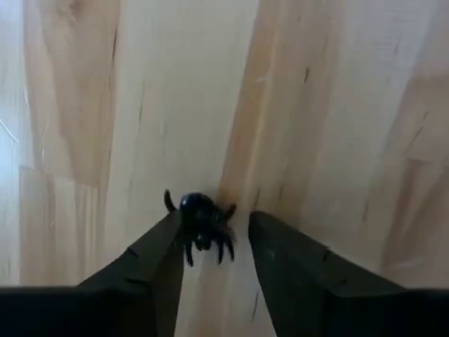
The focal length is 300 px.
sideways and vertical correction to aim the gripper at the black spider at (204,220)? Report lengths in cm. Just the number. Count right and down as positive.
[-0.6, -0.3]
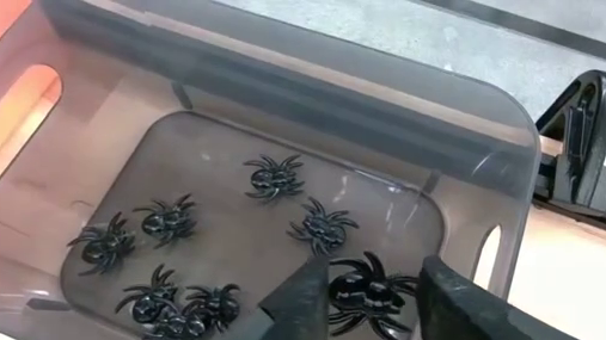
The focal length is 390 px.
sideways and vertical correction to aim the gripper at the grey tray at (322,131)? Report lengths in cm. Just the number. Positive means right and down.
[-2.3, -2.2]
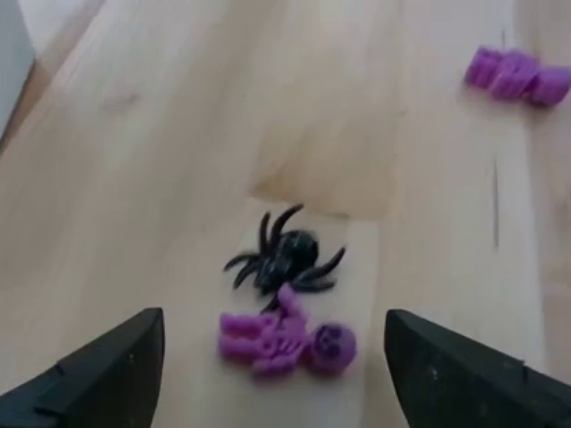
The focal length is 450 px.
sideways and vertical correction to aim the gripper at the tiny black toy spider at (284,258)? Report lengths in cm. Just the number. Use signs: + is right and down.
[0.4, -1.0]
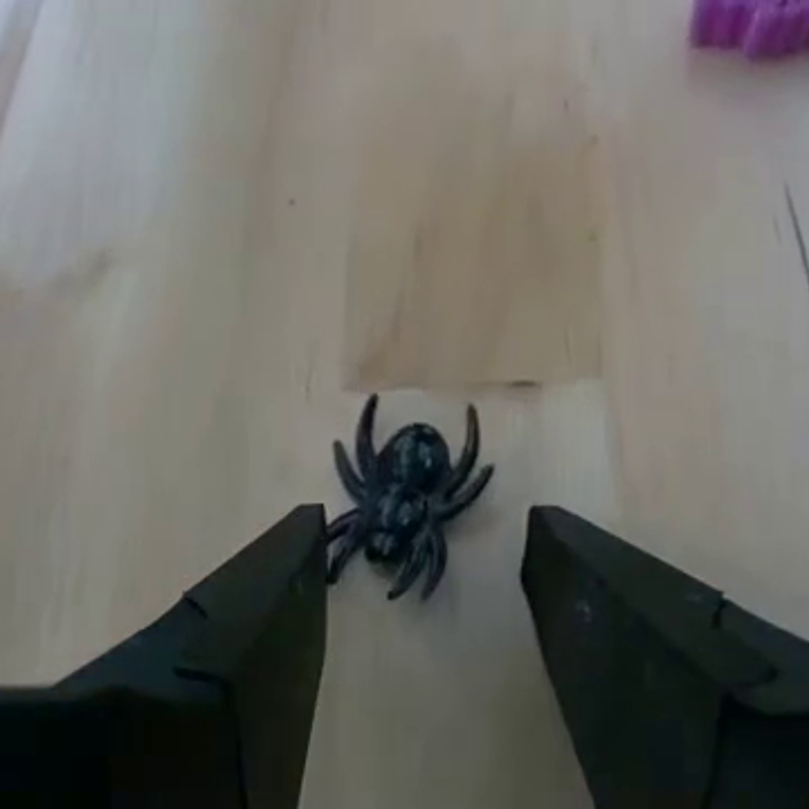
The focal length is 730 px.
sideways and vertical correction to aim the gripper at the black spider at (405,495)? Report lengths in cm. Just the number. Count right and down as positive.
[-0.4, -0.4]
